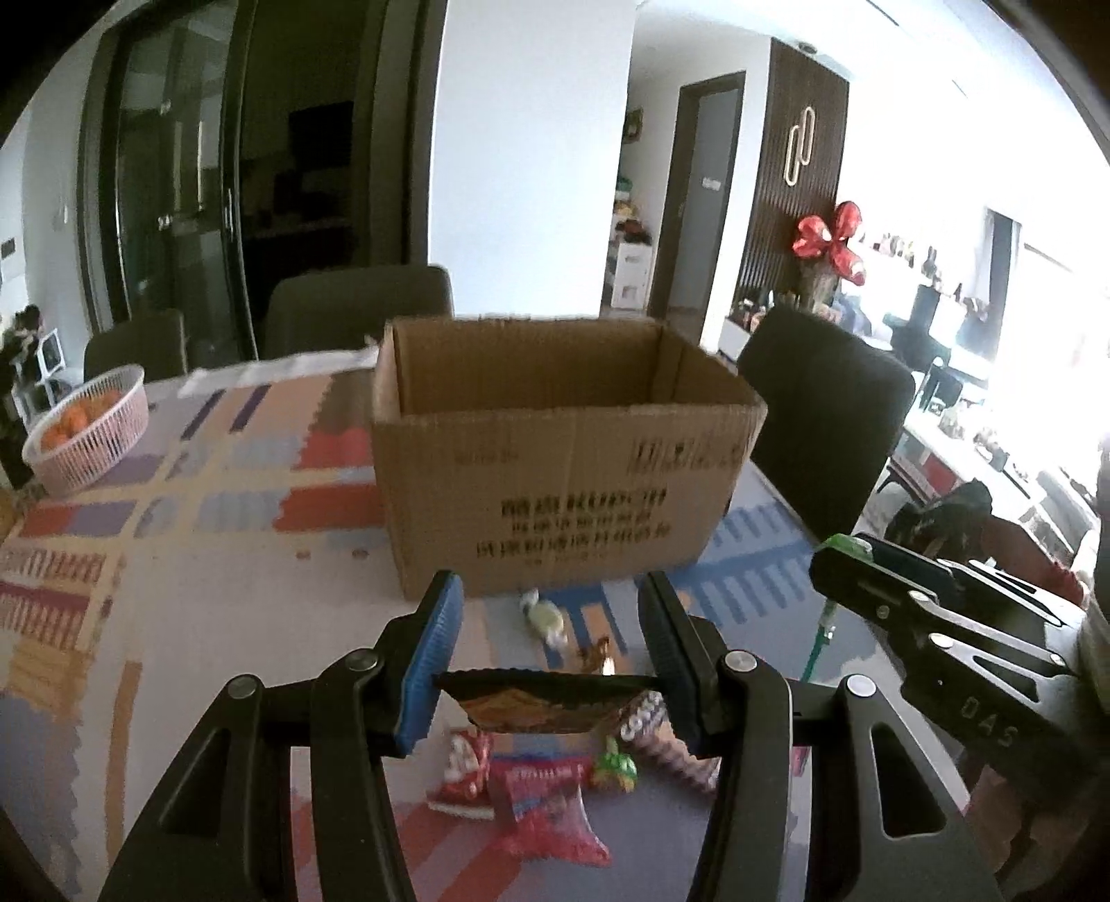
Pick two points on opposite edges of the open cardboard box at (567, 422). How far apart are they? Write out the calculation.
Actual span ≈ 20.6 cm
Edge pixels: (563, 318), (575, 585)
Apparent span = sqrt((575 - 563)^2 + (585 - 318)^2) = 267 px
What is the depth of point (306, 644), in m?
0.241
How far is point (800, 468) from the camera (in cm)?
69.3
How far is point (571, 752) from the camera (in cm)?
20.9
